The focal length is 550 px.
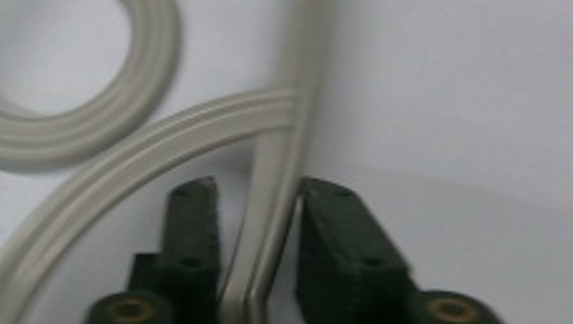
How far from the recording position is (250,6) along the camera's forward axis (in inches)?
5.22

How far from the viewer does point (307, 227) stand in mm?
87

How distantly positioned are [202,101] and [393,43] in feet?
0.147

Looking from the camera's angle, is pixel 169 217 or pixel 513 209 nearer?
pixel 169 217

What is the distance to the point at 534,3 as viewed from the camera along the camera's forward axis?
131mm

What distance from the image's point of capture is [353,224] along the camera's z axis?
0.267 feet

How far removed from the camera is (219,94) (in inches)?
4.93

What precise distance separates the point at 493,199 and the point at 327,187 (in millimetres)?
42

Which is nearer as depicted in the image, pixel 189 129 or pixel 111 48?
pixel 189 129

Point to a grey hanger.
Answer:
(297, 79)

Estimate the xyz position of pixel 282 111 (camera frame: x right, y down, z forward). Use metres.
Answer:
(-0.001, -0.009, 0.106)

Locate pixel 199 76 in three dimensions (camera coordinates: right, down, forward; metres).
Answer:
(-0.020, -0.020, 0.127)

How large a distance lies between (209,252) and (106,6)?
0.280ft

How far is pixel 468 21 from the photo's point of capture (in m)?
0.130

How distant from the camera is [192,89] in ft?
0.412

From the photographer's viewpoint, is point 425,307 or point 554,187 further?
point 554,187

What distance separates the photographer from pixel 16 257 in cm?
9.2
